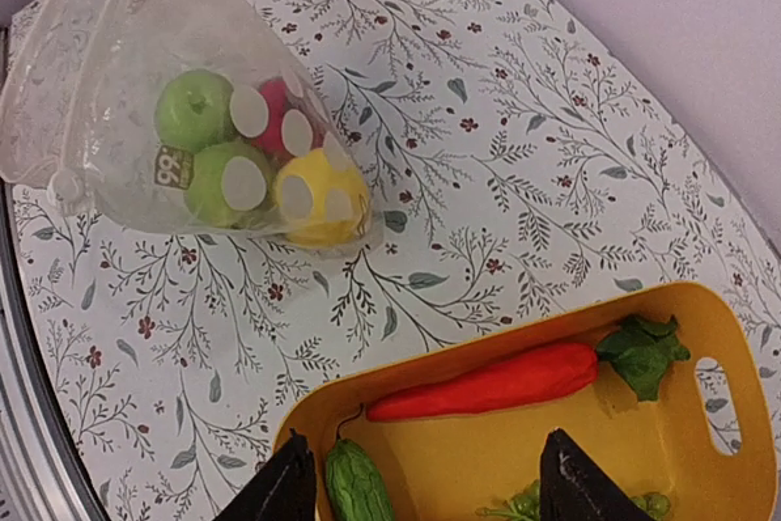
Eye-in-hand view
**Question:** The yellow bin located at (x=446, y=469) and the green apple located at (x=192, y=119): which one is farther from the gripper's fingertips?
Options: the green apple | the yellow bin
**Answer:** the yellow bin

**Question:** The green apple stays where it is. Does the long carrot need to be moved left or right to reach it?
Options: left | right
**Answer:** left

**Question:** Thinking about the green apple, would the long carrot need to go farther away from the camera or closer to the camera to end up in the same spot?
Options: closer | farther
**Answer:** closer

**Question:** Should the long carrot go down or up in the frame in order to reach the yellow bin located at (x=446, y=469)?
Options: up | down
**Answer:** down

